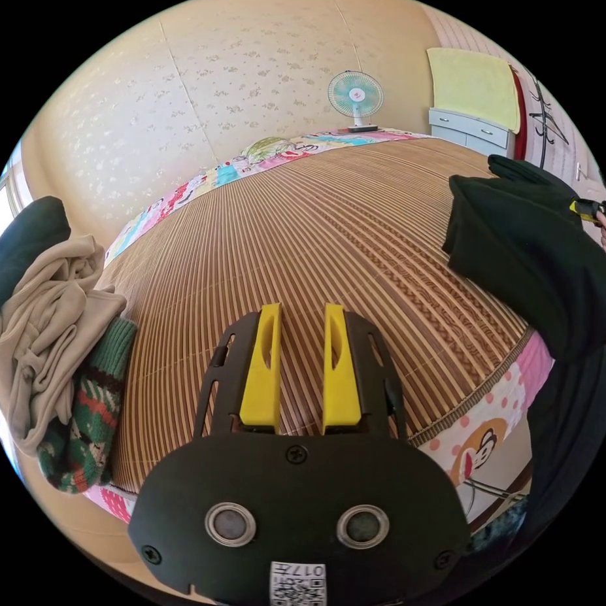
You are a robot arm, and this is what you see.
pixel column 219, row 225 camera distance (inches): 14.1
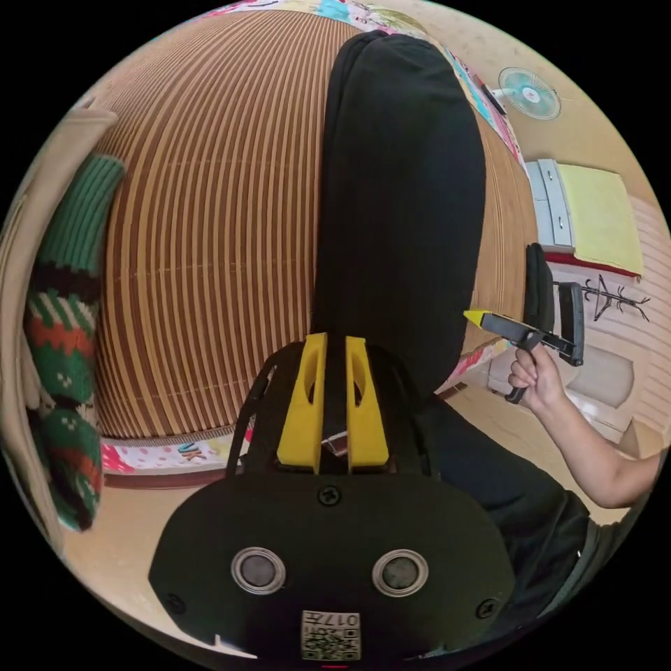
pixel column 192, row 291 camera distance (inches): 5.0
